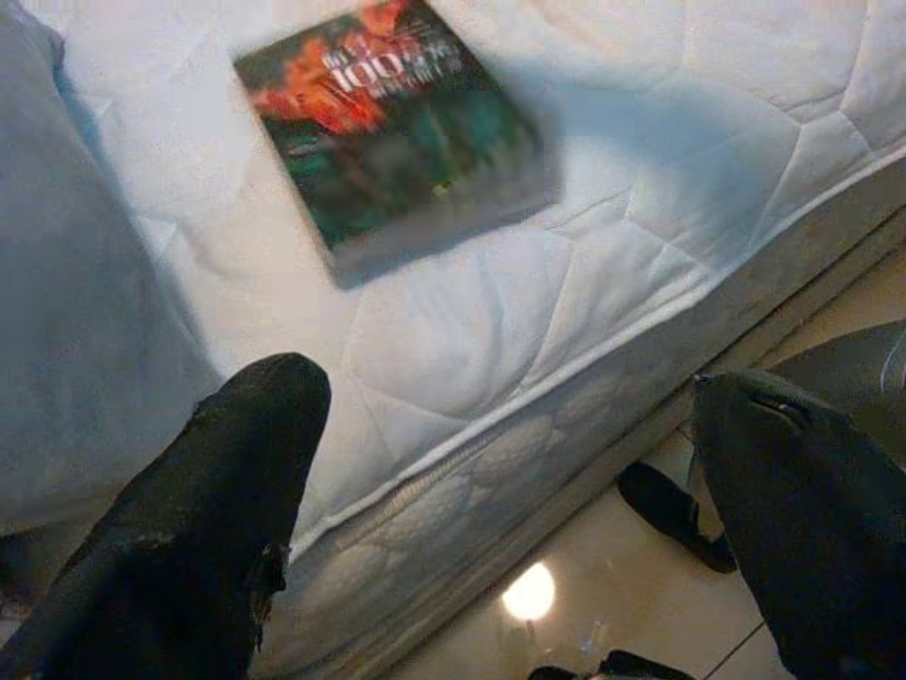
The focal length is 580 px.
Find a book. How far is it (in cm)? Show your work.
Pixel: (406, 152)
Opposite edges: (289, 176), (499, 86)
Span in the image = √((499 − 289)² + (176 − 86)²) = 228 px
Real span ≈ 13.8 cm
Distance = focal length × real span ÷ span in the image = 580 × 13.8 ÷ 228 = 35.1 cm
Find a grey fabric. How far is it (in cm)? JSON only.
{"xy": [102, 371], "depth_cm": 20.6}
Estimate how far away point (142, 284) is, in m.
0.25
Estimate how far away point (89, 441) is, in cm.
20.0
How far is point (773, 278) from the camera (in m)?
0.51
